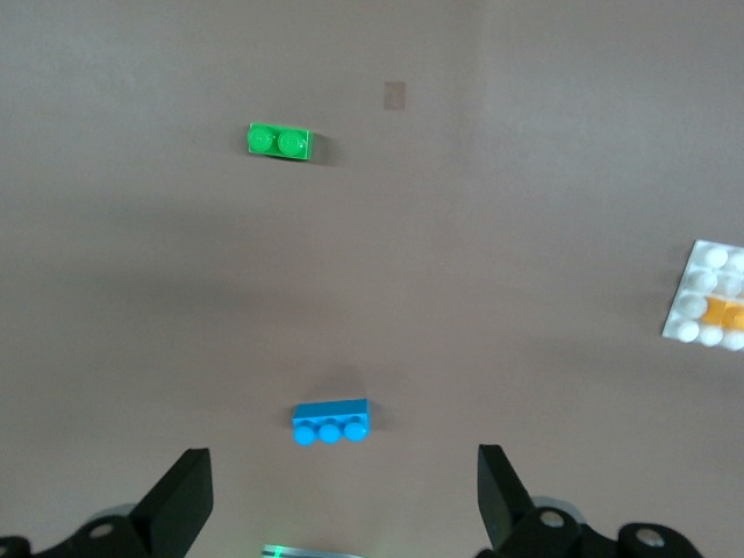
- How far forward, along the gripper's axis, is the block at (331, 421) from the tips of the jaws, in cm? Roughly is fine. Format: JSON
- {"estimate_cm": 39}
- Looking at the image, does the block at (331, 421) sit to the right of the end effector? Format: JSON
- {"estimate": false}
